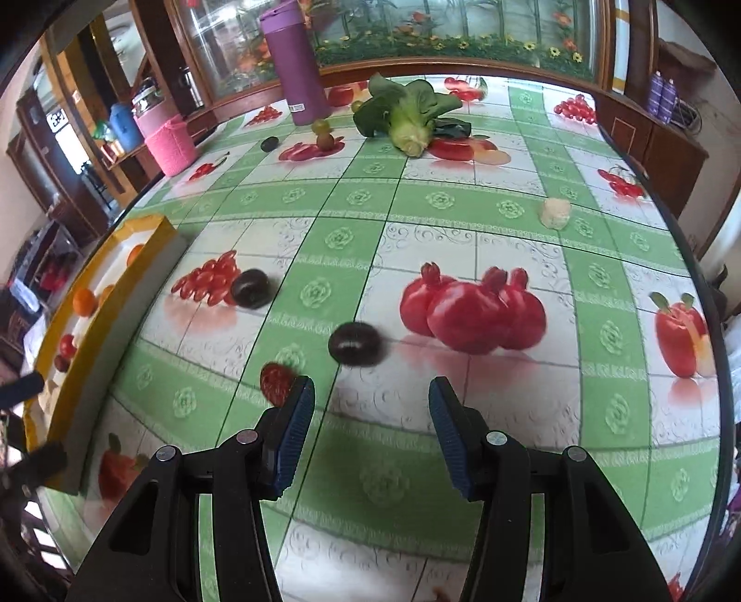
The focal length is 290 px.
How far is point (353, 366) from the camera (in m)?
0.149
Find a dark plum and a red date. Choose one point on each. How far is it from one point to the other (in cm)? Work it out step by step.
Dark plum: at (355, 344), depth ≈ 13.7 cm
Red date: at (276, 383), depth ≈ 13.7 cm
Difference across the image ≈ 4.6 cm
Depth difference = 13.7 - 13.7 = 0.0 cm
Total distance = √(difference across the image² + depth difference²) = √(4.6² + 0.0²) = 4.6 cm
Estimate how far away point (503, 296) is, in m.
0.156
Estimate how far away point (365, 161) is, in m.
0.265
